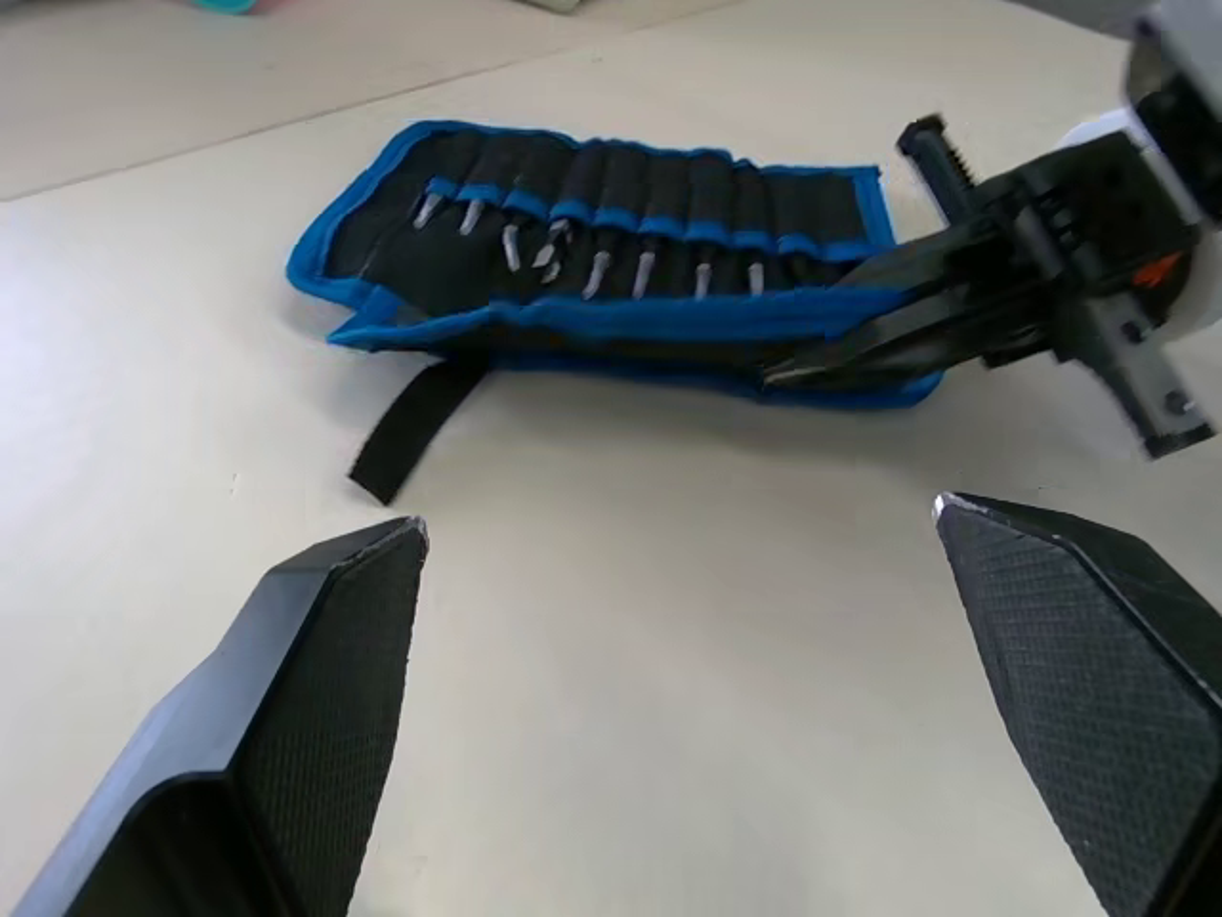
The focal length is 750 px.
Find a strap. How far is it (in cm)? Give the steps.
Pixel: (417, 430)
Opposite edges: (395, 401), (436, 432)
Size in the image = √((436 - 395)² + (432 - 401)²) = 51 px
True size ≈ 1.5 cm
Distance from the camera = focal length · true size / size in the image = 750 · 1.5 / 51 = 22.1 cm
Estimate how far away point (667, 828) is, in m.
0.142
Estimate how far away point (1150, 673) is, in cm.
6.2
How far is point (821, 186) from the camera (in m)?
0.307
